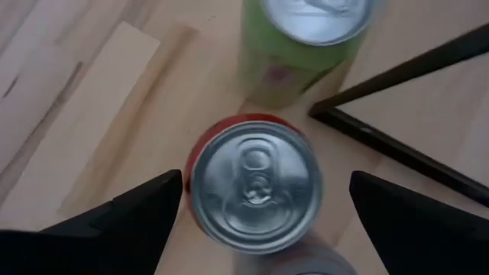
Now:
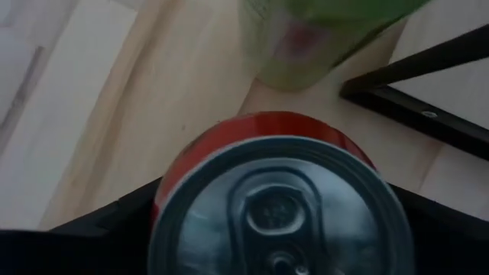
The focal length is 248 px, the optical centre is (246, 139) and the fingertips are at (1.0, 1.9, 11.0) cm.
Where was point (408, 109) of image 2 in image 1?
[352, 126]
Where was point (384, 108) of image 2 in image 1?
[339, 125]
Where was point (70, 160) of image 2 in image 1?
[94, 151]
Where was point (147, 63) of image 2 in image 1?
[165, 80]
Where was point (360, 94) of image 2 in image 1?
[321, 113]
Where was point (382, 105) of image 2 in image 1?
[337, 123]
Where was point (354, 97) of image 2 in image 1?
[318, 116]
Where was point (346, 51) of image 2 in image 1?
[305, 85]
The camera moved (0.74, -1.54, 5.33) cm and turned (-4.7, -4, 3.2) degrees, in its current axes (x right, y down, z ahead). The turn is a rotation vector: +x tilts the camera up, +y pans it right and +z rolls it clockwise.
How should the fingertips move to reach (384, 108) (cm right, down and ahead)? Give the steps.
Same point in image 1: (339, 125)
Lens distortion: small
Corrected for the turn = (339, 125) rotated by (4.7, 4, -3.2) degrees = (359, 98)
Parallax in x = 359 - 384 = -25 px
Pixels from centre = 359 - 246 = 113 px
Depth = (focal length * move right - pixels from centre * move ahead) / parallax = (248 * 0.74 - 113 * 5.33) / (-25) = (183.52 - 602.29) / (-25) = -418.77 / (-25) = 16.8 cm
Right of the camera ≈ 9.5 cm
Down from the camera ≈ -2.2 cm
From the fingertips = (right, down, depth) - fingertips = (9.5, -2.2, 16.8) - (1.0, 1.9, 11.0) = (8.5, -4.1, 5.8) cm
If I closed now, would that point be between the fingertips? no
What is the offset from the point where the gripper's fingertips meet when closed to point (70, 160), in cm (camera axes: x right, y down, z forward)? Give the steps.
Same point in image 1: (94, 151)
Lens distortion: small
Corrected for the turn = (94, 151) rotated by (4.7, 4, -3.2) degrees = (117, 138)
Parallax in x = 117 - 70 = 47 px
Pixels from centre = 117 - 246 = -129 px
Depth = (focal length * move right - pixels from centre * move ahead) / parallax = (248 * 0.74 - (-129) * 5.33) / 47 = (183.52 - (-687.57)) / 47 = 871.09 / 47 = 18.5 cm
Right of the camera = (x - centre x) * depth / focal length = (70 - 246) * 18.5 / 248 = -13.1 cm
Down from the camera = (y - centre y) * depth / focal length = (160 - 139) * 18.5 / 248 = 1.6 cm
From the fingertips = (right, down, depth) - fingertips = (-13.1, 1.6, 18.5) - (1.0, 1.9, 11.0) = (-14.1, -0.3, 7.5) cm
If I closed now, would that point be between the fingertips? no
